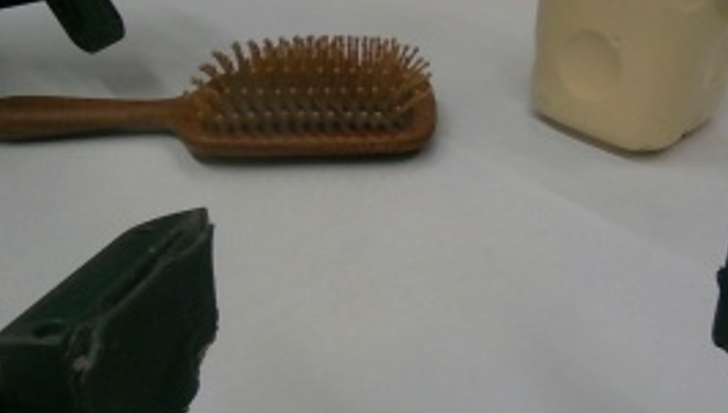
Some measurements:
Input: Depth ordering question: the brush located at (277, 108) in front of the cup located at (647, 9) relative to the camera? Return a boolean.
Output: false
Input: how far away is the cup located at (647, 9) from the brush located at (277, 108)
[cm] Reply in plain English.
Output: The Euclidean distance from the brush located at (277, 108) to the cup located at (647, 9) measures 17.2cm.
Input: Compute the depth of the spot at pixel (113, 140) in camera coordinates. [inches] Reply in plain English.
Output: The spot at pixel (113, 140) appears at a camera distance of 12.7in.
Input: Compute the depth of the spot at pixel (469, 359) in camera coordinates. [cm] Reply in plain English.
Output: The estimated depth of the spot at pixel (469, 359) from the camera is 19.5cm.
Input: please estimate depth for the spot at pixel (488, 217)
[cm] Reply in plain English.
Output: The spot at pixel (488, 217) is at a depth of 25.4cm.
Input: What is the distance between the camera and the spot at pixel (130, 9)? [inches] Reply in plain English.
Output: The depth of the spot at pixel (130, 9) is 19.5in.
